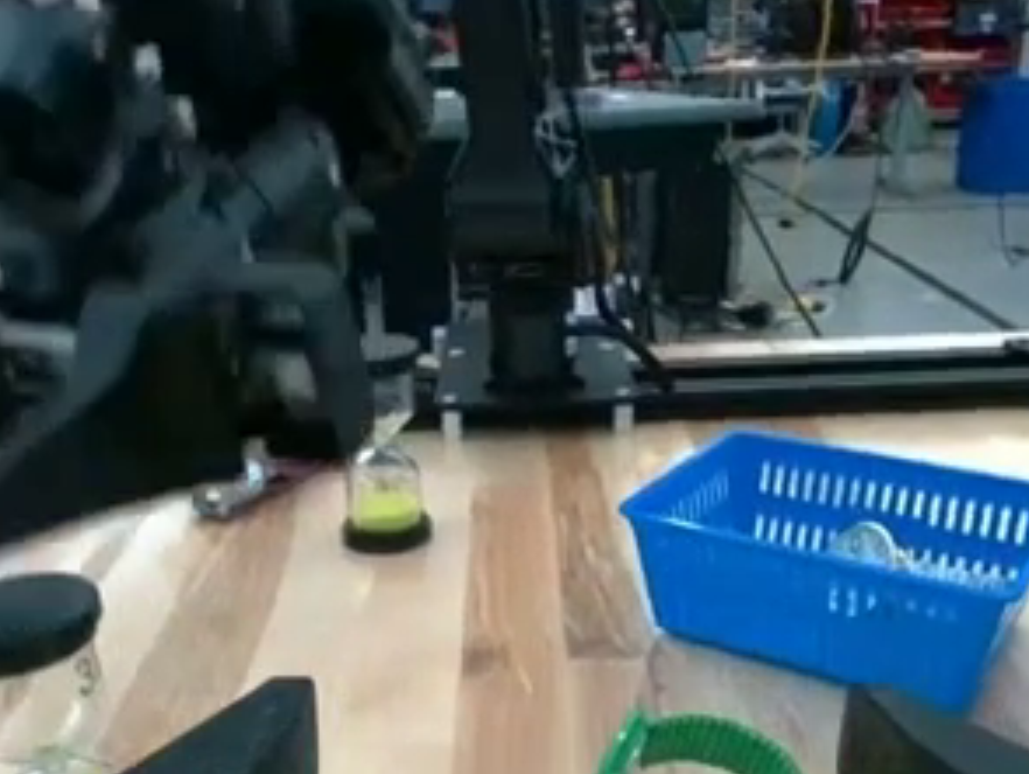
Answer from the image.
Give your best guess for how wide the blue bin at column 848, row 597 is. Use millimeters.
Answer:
143 mm
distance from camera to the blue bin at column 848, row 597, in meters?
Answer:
0.418 m
